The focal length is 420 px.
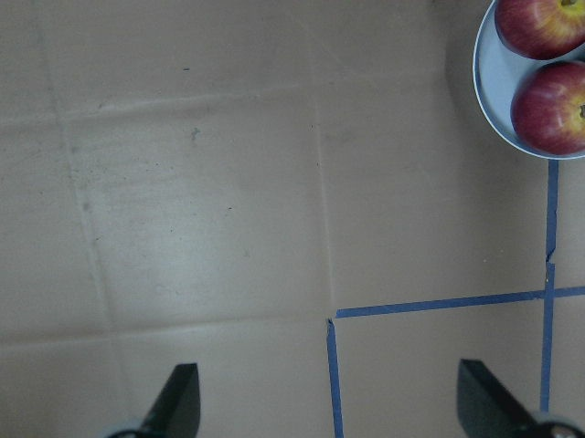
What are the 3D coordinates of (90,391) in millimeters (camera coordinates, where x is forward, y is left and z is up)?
(487, 233, -198)

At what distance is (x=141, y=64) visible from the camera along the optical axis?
1.331ft

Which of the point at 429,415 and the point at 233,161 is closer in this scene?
the point at 233,161

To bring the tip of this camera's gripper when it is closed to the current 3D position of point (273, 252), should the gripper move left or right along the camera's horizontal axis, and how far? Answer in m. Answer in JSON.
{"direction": "left", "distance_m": 0.033}

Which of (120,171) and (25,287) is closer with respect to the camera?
(120,171)

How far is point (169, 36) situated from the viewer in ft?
1.312

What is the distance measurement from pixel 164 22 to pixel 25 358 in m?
0.396

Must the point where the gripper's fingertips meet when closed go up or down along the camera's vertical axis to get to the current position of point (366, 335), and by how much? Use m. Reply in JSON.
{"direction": "down", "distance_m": 0.069}

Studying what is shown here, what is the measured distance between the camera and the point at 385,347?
1.549 feet

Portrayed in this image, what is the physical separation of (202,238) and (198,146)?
96 mm

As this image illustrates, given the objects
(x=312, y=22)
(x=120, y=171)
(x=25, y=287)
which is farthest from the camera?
(x=25, y=287)

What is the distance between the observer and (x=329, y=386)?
19.07 inches

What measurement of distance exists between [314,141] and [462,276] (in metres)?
0.213

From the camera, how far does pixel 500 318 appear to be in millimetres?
463

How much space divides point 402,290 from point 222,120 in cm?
25.8

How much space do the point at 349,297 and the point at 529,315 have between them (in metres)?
0.198

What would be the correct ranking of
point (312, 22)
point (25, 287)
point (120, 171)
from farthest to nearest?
point (25, 287) → point (120, 171) → point (312, 22)

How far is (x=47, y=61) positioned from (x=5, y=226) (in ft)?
0.580

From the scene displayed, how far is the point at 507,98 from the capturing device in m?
0.402

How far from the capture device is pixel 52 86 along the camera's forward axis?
0.411m

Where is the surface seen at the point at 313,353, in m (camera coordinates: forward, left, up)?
(0.474, -0.023, -0.149)

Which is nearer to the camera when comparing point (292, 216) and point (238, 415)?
point (292, 216)

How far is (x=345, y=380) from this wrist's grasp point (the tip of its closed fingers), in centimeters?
34.8

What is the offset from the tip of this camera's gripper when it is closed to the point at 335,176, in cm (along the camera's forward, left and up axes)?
(26.9, -3.0, 10.2)

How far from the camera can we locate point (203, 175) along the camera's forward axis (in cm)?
43.0

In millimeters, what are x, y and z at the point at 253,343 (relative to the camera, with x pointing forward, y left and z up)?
(472, 45, -137)

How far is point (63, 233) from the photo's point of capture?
0.444 metres
